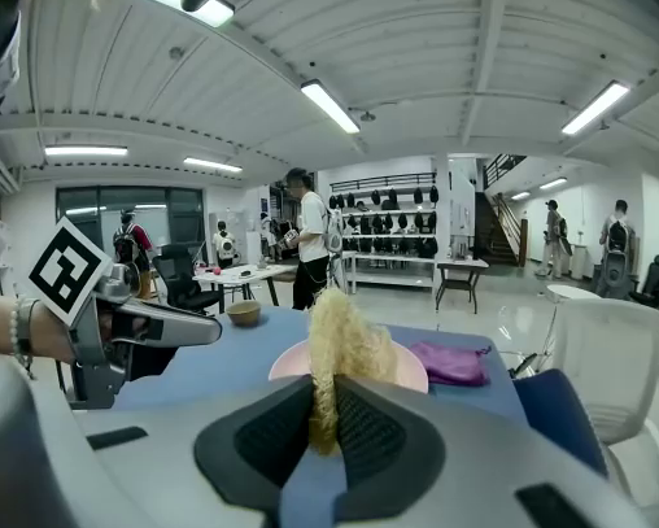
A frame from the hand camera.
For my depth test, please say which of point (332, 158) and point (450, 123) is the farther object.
That would be point (332, 158).
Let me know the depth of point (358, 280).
Approximately 11.7 feet.
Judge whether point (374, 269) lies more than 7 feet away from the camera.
Yes.
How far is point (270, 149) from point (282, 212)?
It's about 6.1 feet.
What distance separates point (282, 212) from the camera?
17.3 feet or so.
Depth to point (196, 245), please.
Depth: 15.4 feet.
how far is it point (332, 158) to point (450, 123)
Best guess: 8.3 feet.
